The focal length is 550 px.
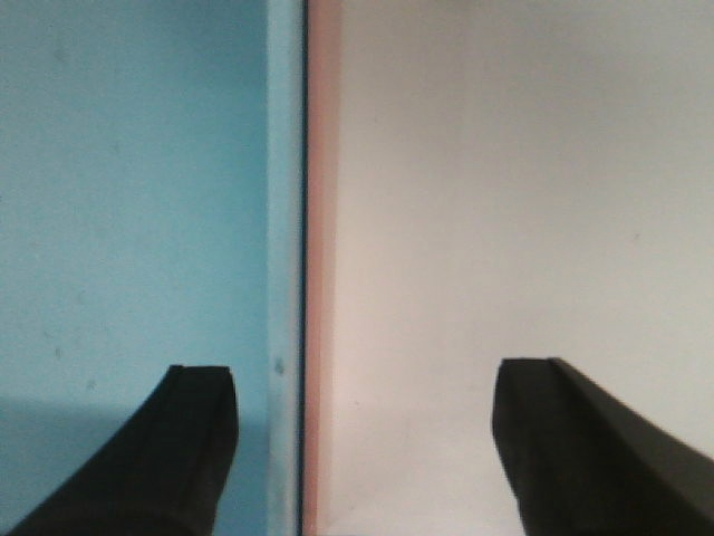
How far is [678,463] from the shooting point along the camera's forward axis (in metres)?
0.078

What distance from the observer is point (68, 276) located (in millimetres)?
229

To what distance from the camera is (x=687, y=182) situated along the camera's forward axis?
0.670ft

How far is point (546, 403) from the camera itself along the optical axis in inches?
3.88

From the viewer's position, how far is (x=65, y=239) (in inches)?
8.95

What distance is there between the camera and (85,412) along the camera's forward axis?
0.767ft

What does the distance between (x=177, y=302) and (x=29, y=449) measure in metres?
0.093

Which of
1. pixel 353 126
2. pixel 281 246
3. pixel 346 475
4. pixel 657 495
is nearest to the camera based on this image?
pixel 657 495

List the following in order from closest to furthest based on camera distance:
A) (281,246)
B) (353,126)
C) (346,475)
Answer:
(281,246) → (353,126) → (346,475)

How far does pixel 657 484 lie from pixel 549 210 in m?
0.151

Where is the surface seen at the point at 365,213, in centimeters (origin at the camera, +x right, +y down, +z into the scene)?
(0.4, -1.4, 22.0)

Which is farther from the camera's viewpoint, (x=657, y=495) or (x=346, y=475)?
(x=346, y=475)

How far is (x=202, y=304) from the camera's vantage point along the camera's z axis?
223 mm

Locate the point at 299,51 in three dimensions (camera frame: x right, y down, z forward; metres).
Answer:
(-0.020, -0.071, 0.198)

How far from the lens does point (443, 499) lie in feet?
0.792

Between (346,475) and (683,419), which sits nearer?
(683,419)

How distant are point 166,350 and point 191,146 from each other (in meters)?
0.084

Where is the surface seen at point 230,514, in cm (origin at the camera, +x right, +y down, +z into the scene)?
(-5.5, 11.7, 24.5)

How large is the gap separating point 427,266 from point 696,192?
0.334ft

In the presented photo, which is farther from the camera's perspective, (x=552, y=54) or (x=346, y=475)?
(x=346, y=475)

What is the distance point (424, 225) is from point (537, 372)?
0.118 m

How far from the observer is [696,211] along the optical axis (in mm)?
206

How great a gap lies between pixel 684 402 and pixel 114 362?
229 mm
